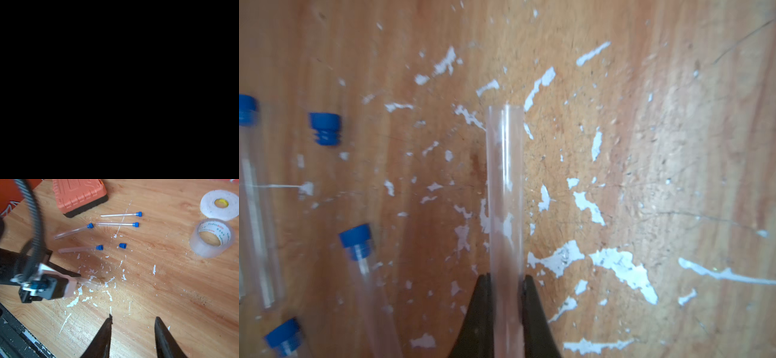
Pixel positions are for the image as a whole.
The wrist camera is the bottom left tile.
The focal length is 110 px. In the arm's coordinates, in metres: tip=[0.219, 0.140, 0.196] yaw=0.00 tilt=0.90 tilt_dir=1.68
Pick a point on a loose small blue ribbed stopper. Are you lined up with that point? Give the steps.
Loose small blue ribbed stopper: pixel (123, 245)
Where the gripper would land if it went straight down: (143, 317)
Gap right in the image: about -0.060 m
Gap up in the image: about 0.192 m
Image right, in the arm's axes = (cos(yaw), sin(yaw)) = (cos(0.00), sin(0.00)) = (1.000, 0.000)
Image up, in the arm's axes = (-sin(yaw), cos(yaw)) = (0.000, 1.000)
Move = gap right * image right + gap up * image up = -0.060 * (1.000, 0.000) + 0.192 * (0.000, 1.000) = (-0.060, 0.192) m
Goal = tip + move = (0.219, 0.140) + (-0.060, 0.192) = (0.159, 0.332) m
Distance to move = sqrt((-0.060)^2 + 0.192^2) = 0.201 m
Lined up (within 0.02 m)? 0.201 >= 0.02, so no
